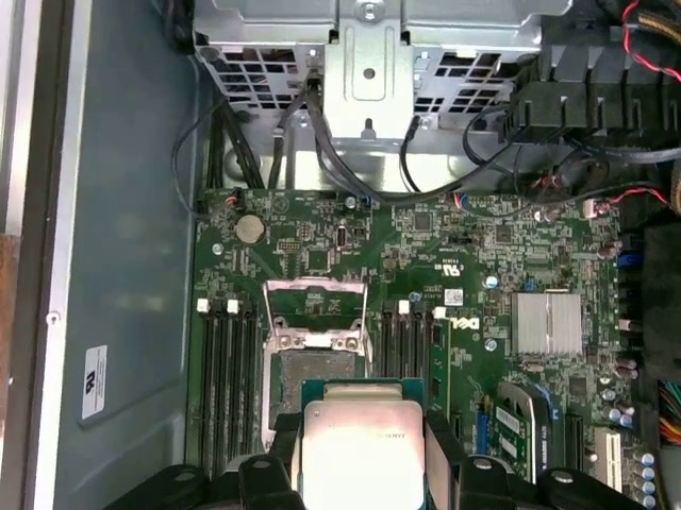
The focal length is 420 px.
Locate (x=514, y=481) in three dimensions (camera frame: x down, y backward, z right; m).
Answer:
(0.057, -0.106, 0.045)

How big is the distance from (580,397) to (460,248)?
0.13 meters

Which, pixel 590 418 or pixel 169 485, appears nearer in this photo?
pixel 169 485

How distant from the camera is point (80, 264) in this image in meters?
0.17

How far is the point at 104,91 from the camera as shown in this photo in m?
0.17

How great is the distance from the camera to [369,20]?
229 millimetres

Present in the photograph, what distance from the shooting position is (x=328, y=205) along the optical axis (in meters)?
0.30

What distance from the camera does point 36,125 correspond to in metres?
0.15

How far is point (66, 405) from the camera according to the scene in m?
0.17

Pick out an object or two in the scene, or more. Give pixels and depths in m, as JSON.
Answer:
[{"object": "case wall", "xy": [129, 267], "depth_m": 0.211}, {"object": "finned heat sink", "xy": [548, 322], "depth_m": 0.285}, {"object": "cpu cover", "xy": [316, 310], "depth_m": 0.297}, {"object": "chip", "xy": [362, 452], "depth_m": 0.146}, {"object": "metal drive cage", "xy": [367, 64], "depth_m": 0.227}]

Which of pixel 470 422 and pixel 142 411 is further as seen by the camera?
pixel 470 422

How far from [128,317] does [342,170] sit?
14.3 cm

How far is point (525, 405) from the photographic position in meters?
0.23

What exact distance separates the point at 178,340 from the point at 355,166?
0.585 feet

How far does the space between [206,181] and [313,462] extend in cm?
23.6

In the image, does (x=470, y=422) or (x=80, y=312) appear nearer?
(x=80, y=312)

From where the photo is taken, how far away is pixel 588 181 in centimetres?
30.1

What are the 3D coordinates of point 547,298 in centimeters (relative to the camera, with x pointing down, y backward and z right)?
(2.7, -28.9, 14.4)
